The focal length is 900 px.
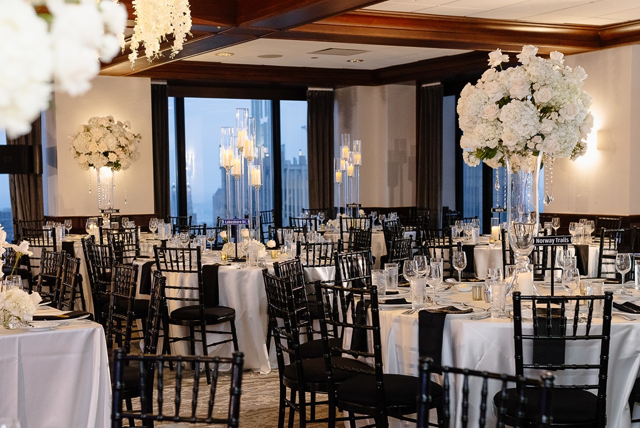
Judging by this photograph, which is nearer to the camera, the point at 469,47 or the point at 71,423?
the point at 71,423

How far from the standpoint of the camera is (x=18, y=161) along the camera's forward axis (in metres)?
13.0

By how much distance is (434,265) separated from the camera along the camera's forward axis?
197 inches

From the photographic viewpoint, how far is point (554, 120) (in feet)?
16.7

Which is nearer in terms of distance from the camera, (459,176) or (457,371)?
(457,371)

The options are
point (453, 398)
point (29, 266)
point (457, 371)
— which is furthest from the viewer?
point (29, 266)

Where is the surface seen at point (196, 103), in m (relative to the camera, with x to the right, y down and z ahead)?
(-2.15, -1.91, 15.62)

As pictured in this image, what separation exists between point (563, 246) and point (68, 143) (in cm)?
883

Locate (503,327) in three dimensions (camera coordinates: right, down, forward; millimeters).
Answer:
(898, 557, 4413)

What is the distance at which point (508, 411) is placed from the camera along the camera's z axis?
388 cm

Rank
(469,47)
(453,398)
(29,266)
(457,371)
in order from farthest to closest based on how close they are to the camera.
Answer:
(469,47)
(29,266)
(453,398)
(457,371)

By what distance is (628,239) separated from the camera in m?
11.2

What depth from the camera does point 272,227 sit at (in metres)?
16.2

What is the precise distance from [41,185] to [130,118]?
1.73 m

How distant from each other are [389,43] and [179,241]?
3861 mm

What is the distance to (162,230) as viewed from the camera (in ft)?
34.1

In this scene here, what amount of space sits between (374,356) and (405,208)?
11498 millimetres

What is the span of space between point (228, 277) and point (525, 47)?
354 cm

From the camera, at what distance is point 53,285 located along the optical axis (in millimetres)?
7282

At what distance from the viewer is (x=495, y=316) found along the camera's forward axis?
181 inches

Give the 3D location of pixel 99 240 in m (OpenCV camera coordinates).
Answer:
(-2.58, 0.31, 10.42)

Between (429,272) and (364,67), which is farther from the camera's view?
(364,67)

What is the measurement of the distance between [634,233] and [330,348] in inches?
281
